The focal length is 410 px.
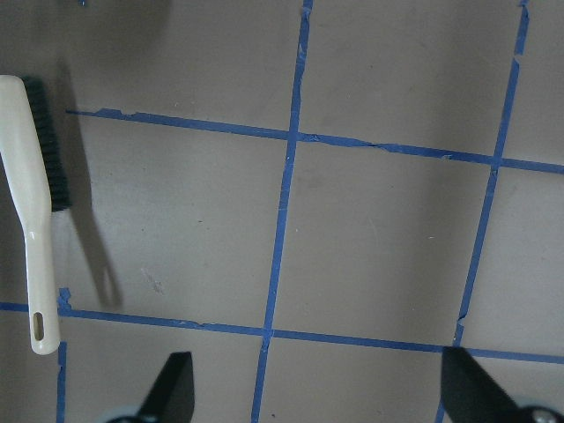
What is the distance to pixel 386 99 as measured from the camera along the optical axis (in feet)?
1.50

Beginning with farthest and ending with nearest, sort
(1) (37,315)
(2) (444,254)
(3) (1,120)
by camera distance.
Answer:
1. (2) (444,254)
2. (1) (37,315)
3. (3) (1,120)

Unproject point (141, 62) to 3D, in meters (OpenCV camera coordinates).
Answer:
(-0.154, -0.161, 0.442)

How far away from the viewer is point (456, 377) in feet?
0.44

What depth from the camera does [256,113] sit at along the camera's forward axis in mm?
455

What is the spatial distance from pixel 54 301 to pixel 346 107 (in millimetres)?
376

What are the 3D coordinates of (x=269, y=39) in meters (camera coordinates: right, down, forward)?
(-0.016, -0.186, 0.441)

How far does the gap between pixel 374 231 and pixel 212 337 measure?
236mm

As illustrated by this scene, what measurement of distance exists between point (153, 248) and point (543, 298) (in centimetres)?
47.9

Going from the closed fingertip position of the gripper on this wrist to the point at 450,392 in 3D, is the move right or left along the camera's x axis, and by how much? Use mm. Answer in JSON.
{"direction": "right", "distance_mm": 44}

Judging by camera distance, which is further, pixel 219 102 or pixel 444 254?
pixel 444 254

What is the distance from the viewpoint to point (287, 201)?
18.67 inches

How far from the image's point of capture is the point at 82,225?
473 mm

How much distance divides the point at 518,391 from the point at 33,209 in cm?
61.8

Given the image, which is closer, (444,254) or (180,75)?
(180,75)

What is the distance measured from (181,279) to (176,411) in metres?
0.38

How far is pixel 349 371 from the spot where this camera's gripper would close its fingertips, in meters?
0.39

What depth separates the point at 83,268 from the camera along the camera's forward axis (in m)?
0.48

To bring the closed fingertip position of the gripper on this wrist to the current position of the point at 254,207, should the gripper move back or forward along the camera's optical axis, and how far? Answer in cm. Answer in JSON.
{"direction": "forward", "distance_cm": 31.5}

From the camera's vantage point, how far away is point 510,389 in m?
0.53

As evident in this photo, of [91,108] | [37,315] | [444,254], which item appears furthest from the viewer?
[444,254]

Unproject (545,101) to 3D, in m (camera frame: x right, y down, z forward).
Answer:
(0.296, -0.124, 0.461)

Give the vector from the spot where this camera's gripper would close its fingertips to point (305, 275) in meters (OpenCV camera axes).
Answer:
(0.014, 0.019, 0.331)

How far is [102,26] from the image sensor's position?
1.425 feet

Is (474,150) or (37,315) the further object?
(474,150)

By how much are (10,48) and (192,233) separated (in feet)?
0.91

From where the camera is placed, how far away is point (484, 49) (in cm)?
44.9
